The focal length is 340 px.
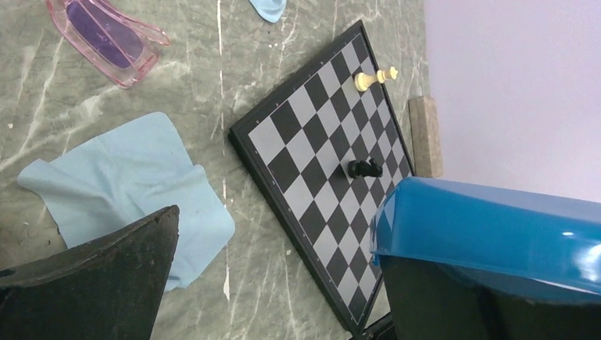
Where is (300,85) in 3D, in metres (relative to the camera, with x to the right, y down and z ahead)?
(0.000, -0.094, 0.375)

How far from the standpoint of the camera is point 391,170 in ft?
1.771

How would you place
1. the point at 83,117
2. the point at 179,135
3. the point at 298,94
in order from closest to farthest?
the point at 83,117 < the point at 179,135 < the point at 298,94

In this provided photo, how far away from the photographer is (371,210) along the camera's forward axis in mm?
480

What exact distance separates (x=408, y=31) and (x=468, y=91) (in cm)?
19.6

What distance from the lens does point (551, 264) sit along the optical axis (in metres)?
0.078

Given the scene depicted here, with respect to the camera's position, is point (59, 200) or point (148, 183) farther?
point (148, 183)

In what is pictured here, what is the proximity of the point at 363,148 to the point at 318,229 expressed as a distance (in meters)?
0.151

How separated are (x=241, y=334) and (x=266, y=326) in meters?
0.033

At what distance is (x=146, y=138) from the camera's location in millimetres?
253

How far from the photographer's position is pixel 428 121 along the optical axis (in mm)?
661

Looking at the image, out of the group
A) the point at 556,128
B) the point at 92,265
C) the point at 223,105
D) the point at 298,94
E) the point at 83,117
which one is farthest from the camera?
the point at 556,128

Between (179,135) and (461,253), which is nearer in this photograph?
(461,253)

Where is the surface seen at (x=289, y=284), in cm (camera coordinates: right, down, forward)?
(-1.2, 12.5, 36.6)

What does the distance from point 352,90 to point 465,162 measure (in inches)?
17.15

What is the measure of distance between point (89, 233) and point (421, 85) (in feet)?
2.322

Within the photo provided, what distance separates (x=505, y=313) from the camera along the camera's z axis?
61mm

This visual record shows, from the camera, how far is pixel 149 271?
11.6 centimetres

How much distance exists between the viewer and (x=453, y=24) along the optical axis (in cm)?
79.4

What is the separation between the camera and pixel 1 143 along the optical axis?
0.613 feet

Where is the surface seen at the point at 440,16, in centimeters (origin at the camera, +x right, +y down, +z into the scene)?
(33.2, -36.5, 81.4)

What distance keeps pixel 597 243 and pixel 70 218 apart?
25.1 centimetres

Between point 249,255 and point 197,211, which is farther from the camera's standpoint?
point 249,255
